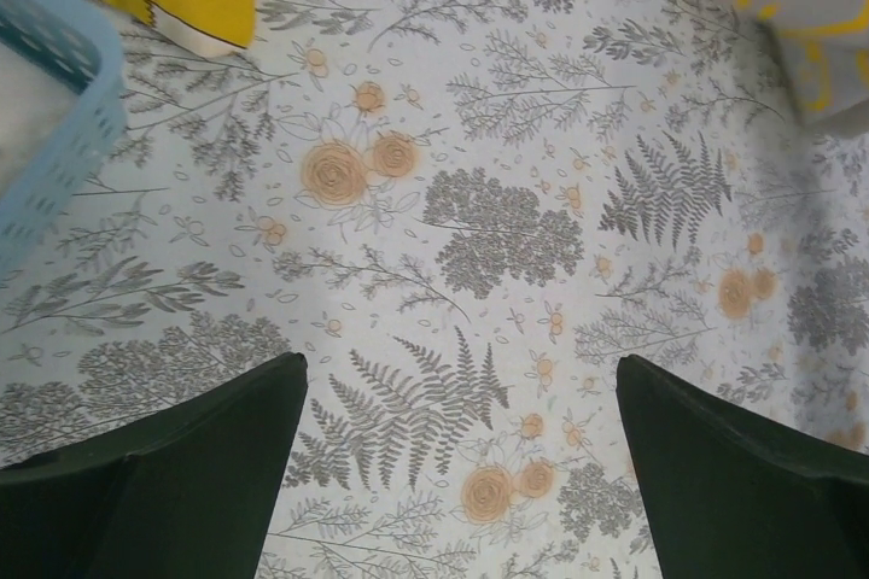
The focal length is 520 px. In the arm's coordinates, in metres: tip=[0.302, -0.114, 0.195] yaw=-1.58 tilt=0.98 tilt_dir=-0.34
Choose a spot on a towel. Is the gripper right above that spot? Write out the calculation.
Towel: at (13, 101)
Going straight down, the gripper lands at: (333, 334)
Offset right in the image ≈ -0.139 m
Offset up in the image ≈ 0.097 m
Image right, in the arm's axes = (cos(yaw), sin(yaw)) = (cos(-1.58), sin(-1.58)) = (-0.009, -1.000)
Image up, in the arm's axes = (-sin(yaw), cos(yaw)) = (1.000, -0.009)
Move = offset right · image right + offset up · image up = -0.139 · (-0.009, -1.000) + 0.097 · (1.000, -0.009) = (0.098, 0.138) m
Goal = tip + move = (0.302, -0.114) + (0.098, 0.138) = (0.400, 0.024) m
Length of the move = √(0.098² + 0.138²) = 0.169 m
Lined up (within 0.02 m)? 0.169 ≥ 0.02, so no
